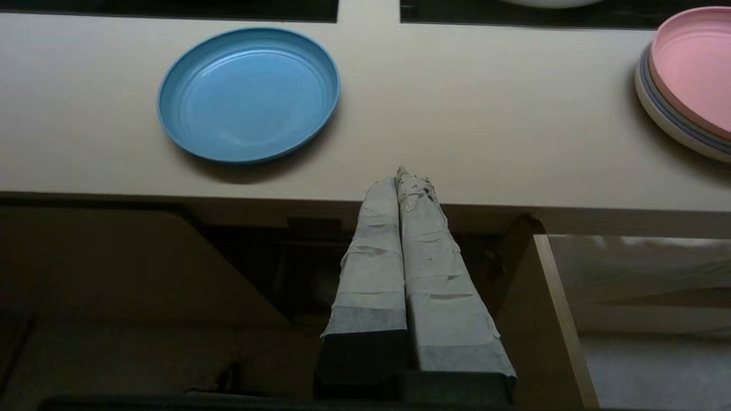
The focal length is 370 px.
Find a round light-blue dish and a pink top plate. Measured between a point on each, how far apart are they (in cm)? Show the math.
Round light-blue dish: pixel (248, 95), depth ≈ 43.6 cm
Pink top plate: pixel (690, 73), depth ≈ 42.9 cm
Offset in the image plane ≈ 52.0 cm
Depth offset = 43.6 − 42.9 = 0.7 cm
Straight-line distance = √(offset in the image plane² + depth offset²) = √(52.0² + 0.7²) = 52.0 cm
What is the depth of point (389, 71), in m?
0.46
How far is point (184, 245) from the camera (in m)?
0.50
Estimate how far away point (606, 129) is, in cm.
41.9
